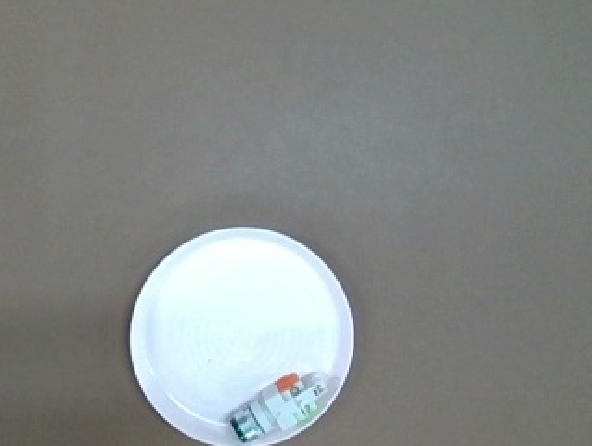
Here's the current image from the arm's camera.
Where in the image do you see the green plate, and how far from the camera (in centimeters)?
not in view

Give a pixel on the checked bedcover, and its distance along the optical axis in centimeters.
no checked bedcover visible

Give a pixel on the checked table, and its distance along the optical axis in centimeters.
no checked table visible

